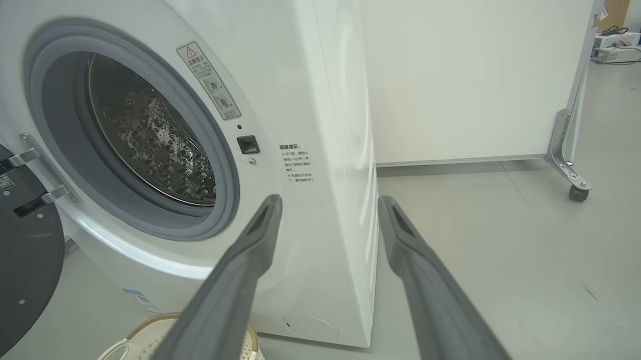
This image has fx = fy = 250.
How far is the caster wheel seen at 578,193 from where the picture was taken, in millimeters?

665 millimeters

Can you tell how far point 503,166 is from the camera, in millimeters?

890 millimeters

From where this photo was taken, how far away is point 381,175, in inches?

39.3 inches

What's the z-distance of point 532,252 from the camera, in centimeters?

58.1 centimeters

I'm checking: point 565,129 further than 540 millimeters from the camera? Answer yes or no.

yes

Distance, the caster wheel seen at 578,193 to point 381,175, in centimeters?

58.8 centimeters

